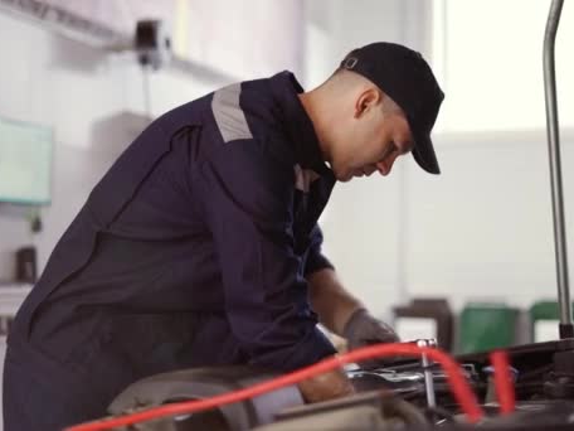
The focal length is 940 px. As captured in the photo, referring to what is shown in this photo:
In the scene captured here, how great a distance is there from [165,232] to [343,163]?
1.17ft

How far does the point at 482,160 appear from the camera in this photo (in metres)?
6.46

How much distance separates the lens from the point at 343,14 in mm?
7013

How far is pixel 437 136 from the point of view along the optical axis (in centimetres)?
658

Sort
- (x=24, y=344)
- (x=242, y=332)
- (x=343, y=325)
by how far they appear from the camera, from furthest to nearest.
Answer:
(x=343, y=325), (x=24, y=344), (x=242, y=332)

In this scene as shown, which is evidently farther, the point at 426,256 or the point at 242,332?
the point at 426,256

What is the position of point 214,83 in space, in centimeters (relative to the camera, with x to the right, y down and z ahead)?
(-42, -77, 551)

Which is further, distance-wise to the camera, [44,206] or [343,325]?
[44,206]

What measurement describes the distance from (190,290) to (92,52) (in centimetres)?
332

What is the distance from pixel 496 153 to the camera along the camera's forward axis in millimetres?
6409

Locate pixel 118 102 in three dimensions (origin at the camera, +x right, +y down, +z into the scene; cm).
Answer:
(-84, -56, 470)

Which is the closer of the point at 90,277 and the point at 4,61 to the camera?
the point at 90,277

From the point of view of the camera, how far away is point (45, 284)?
1461 mm

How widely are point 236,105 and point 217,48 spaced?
4.04 meters

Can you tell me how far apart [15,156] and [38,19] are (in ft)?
2.02

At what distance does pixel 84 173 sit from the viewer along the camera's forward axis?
4467 millimetres

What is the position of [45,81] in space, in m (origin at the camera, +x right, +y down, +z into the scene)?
(-1.07, -0.60, 4.19)

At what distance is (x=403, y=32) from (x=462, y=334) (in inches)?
87.0

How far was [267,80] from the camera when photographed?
145cm

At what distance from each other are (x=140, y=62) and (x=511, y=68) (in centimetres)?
282

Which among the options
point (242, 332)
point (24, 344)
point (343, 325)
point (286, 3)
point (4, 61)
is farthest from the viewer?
point (286, 3)

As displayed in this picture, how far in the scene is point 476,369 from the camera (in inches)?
59.0

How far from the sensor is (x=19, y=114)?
4.05m
